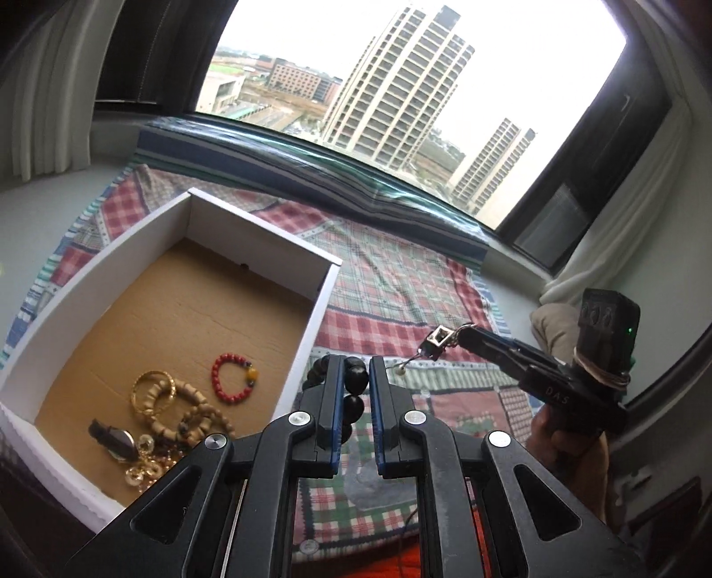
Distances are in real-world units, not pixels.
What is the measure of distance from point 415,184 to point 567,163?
2.346ft

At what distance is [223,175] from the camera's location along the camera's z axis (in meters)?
0.61

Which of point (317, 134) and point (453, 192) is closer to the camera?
point (317, 134)

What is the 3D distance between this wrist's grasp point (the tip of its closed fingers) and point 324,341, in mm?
334

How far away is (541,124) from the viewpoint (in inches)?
28.79

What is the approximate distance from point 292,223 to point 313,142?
31.9cm

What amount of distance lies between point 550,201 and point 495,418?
1.01 meters

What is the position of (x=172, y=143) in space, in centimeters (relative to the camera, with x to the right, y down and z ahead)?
(-46.7, -38.9, 51.3)

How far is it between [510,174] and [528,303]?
61.2 centimetres

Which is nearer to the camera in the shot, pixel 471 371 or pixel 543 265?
pixel 471 371

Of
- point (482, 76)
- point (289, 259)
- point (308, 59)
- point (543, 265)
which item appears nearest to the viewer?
point (289, 259)

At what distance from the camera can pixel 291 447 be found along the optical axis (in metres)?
0.07

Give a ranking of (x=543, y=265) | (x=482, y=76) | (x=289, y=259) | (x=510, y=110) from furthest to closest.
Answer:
1. (x=543, y=265)
2. (x=510, y=110)
3. (x=482, y=76)
4. (x=289, y=259)

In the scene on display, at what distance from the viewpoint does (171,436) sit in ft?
0.77

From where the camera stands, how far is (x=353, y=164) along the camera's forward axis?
72.8 cm

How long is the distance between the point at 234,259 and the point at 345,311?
0.23 metres

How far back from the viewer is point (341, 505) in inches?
10.94

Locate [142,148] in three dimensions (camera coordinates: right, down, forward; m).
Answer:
(-0.565, -0.389, 0.491)

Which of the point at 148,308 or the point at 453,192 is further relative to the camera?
the point at 453,192

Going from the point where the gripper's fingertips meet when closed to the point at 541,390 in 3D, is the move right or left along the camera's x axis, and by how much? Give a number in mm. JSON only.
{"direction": "right", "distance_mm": 134}

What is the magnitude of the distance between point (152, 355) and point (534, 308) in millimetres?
1415

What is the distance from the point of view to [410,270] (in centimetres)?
74.7

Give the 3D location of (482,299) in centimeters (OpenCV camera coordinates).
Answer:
(41.6, 1.6, 82.4)

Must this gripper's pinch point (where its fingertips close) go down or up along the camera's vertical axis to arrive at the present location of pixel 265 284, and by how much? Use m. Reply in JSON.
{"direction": "up", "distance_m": 0.052}

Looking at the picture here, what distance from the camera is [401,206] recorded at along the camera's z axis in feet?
2.55

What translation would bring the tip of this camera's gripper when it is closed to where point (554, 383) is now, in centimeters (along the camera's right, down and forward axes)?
(14.1, 2.8, 1.8)

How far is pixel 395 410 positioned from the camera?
0.277 ft
